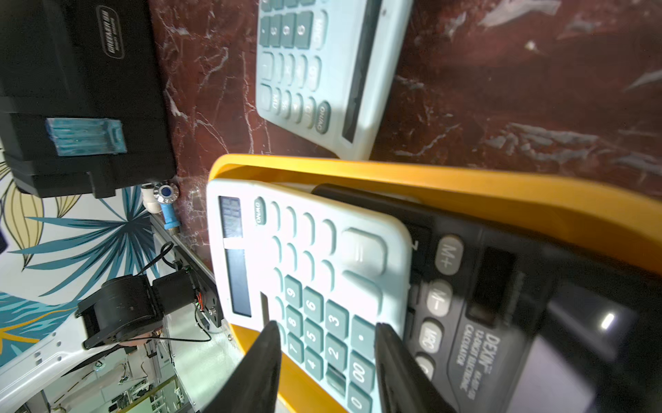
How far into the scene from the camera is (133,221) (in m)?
0.62

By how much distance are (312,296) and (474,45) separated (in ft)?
0.47

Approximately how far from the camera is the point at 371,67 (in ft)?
0.33

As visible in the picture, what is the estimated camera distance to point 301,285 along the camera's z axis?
14.2 cm

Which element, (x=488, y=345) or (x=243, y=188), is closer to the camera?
(x=488, y=345)

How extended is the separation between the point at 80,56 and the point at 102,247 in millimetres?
464

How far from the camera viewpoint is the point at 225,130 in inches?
10.99

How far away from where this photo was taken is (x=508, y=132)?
0.11 metres

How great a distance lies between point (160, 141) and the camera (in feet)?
1.29

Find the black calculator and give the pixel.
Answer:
[476, 343]

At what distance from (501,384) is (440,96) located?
127mm

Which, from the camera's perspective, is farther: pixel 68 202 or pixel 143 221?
pixel 143 221

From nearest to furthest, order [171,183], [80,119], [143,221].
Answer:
[80,119] → [171,183] → [143,221]

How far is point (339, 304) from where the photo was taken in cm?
12.4

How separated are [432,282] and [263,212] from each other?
104 mm

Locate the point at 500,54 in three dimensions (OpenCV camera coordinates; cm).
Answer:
(7.8, -6.2, 10.4)

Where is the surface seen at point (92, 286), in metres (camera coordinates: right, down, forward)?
(-0.590, 0.198, 0.588)

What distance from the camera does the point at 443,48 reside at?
117mm
